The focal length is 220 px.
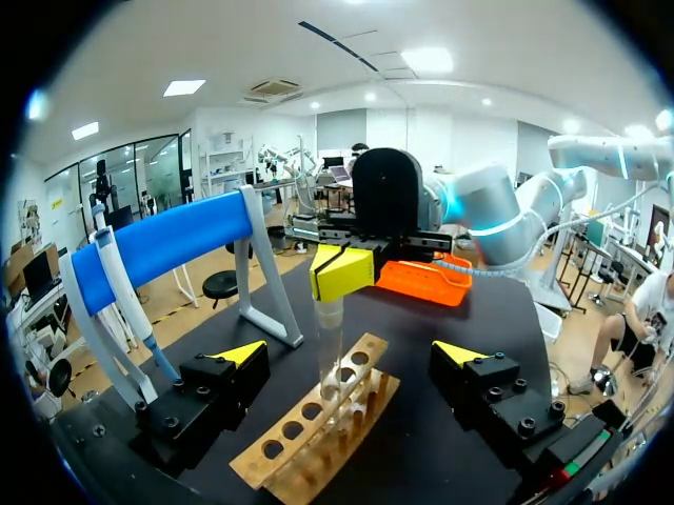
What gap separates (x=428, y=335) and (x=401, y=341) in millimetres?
58

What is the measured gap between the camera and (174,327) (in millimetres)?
1342

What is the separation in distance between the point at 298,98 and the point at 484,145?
4.093 m

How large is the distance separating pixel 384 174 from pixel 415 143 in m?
5.226

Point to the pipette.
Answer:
(124, 306)

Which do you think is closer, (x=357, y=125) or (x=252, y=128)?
(x=252, y=128)

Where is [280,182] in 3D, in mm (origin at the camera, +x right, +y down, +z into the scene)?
(-1025, -1238, 3190)

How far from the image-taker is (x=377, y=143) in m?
5.039

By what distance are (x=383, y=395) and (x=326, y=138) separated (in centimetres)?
652.7

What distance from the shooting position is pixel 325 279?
133mm

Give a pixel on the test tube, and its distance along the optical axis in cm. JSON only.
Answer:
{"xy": [330, 342], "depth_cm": 16.4}

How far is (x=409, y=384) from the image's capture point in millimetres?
301

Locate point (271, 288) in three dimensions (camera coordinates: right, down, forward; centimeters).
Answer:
(-11.9, 4.1, 33.6)

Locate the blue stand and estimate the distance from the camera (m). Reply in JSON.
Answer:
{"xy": [169, 242], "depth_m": 0.200}

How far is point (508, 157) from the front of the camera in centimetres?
356.8

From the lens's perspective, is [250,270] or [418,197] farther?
[250,270]

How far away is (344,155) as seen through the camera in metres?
5.439

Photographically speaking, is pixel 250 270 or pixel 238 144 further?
pixel 238 144

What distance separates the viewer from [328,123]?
17.728 feet

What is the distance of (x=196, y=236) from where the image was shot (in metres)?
0.231
